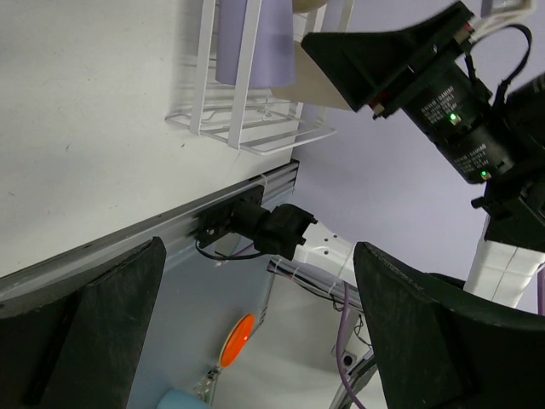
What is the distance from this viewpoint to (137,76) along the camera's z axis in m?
0.34

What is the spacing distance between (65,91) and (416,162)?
2.197 ft

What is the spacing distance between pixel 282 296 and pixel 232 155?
2.212 feet

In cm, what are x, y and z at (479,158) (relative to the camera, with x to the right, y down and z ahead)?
(18.2, -4.2, 28.8)

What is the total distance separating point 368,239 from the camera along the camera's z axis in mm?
842

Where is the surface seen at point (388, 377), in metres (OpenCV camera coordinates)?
(0.038, 0.054, 0.106)

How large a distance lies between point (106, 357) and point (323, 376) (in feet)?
3.96

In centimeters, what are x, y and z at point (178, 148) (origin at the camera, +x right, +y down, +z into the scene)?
(-12.1, -7.6, 43.5)

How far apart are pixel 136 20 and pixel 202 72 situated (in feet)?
0.25

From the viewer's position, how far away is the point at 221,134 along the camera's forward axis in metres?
0.51

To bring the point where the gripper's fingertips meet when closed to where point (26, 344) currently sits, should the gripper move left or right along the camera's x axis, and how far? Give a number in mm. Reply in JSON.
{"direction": "left", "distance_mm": 44}

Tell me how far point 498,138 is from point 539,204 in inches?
2.73

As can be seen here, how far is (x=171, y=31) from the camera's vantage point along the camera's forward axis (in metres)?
0.36

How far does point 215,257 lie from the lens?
621mm

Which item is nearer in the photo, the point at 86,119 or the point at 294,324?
the point at 86,119

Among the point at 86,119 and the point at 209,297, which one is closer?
the point at 86,119

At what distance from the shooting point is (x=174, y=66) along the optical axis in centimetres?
37.8

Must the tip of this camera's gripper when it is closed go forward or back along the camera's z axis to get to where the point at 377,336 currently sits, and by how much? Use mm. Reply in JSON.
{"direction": "back", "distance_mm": 34}

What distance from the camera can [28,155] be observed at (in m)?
0.27

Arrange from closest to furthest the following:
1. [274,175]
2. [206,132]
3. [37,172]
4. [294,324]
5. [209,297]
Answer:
[37,172] < [206,132] < [209,297] < [274,175] < [294,324]

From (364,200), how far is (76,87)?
0.67 metres

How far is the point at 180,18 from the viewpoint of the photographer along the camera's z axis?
1.175 ft

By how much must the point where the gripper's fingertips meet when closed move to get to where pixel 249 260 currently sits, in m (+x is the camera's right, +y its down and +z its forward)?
(-0.046, 0.113, 0.665)

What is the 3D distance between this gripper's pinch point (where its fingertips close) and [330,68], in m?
0.20

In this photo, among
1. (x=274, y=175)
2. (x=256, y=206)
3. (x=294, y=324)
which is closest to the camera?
(x=256, y=206)

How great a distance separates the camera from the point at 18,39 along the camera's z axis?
239 mm

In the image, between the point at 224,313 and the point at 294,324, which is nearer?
the point at 224,313
